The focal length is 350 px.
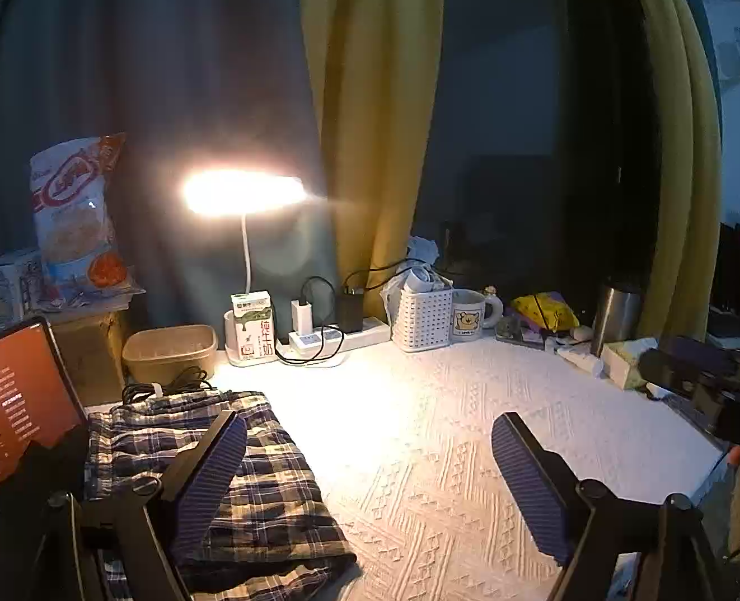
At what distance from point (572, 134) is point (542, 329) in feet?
2.33

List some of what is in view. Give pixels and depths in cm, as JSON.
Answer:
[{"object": "plaid pants", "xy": [271, 498], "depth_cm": 26.4}]

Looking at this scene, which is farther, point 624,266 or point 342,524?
point 624,266

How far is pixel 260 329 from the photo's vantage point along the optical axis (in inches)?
21.90

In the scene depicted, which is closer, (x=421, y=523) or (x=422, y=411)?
(x=421, y=523)

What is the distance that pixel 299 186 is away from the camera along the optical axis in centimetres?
46.4

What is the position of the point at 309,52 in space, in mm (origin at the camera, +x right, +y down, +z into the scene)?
(-90, -381, 419)

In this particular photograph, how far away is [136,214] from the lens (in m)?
0.48

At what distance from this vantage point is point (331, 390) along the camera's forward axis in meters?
0.51

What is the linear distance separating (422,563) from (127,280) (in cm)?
57.7

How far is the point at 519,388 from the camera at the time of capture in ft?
1.66

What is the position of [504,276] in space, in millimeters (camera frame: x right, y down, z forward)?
(342, -64, 833)

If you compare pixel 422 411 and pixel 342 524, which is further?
pixel 422 411

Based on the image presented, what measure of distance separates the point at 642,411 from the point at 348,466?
1.548 ft

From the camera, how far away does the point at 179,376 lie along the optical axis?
1.505ft

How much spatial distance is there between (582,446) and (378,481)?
0.906 feet

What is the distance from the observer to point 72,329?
0.35 metres

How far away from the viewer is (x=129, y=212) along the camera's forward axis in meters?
0.48
